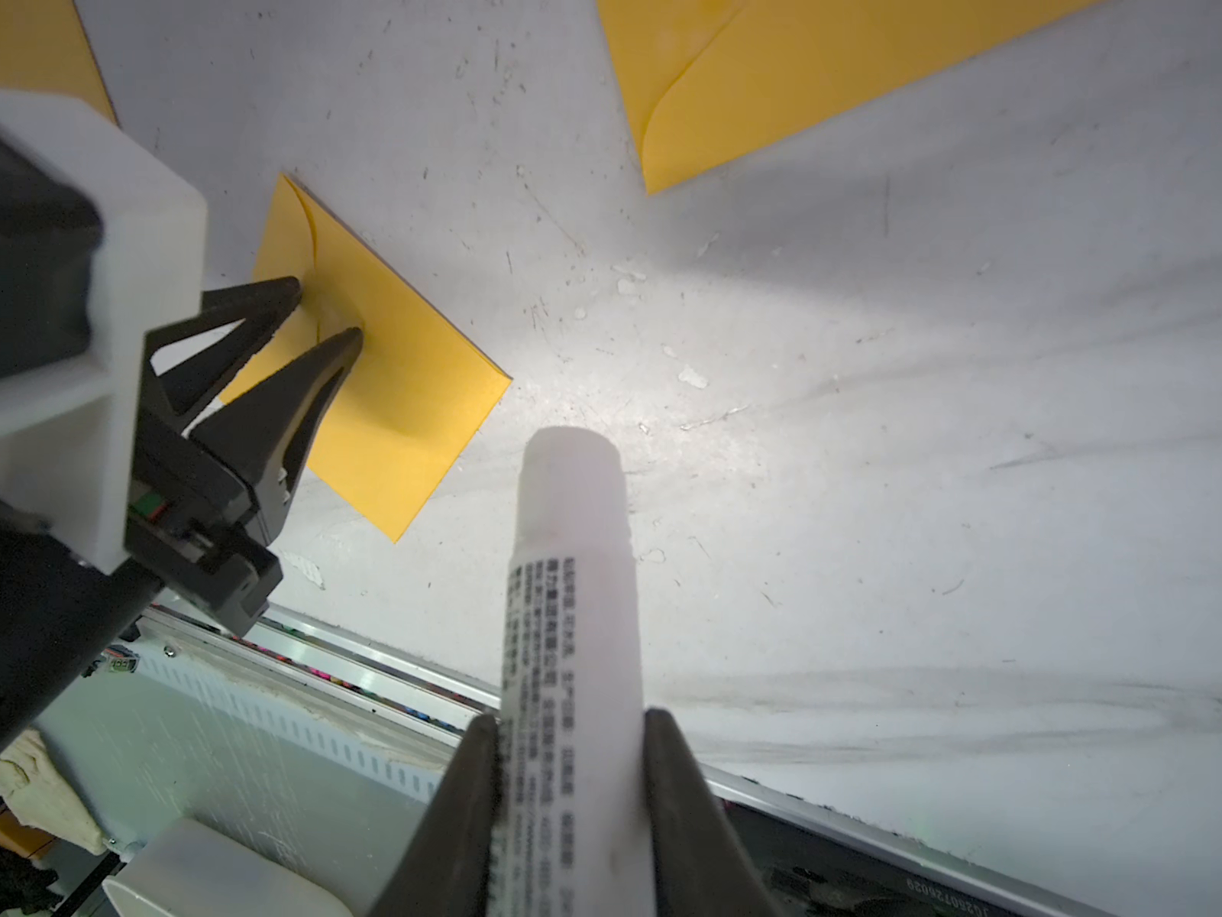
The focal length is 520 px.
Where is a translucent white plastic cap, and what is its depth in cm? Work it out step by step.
Location: (557, 523)
Edge pixels: (518, 490), (625, 490)
Size in the image = 625 - 518 = 107 px
Real size: about 2.1 cm
Depth = focal length * real size / size in the image = 520 * 2.1 / 107 = 10.2 cm
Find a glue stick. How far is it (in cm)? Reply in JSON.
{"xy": [572, 826], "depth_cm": 6.7}
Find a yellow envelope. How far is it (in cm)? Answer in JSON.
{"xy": [730, 71], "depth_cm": 13.5}
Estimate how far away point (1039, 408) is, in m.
0.15
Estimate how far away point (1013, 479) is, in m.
0.16
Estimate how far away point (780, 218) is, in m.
0.15
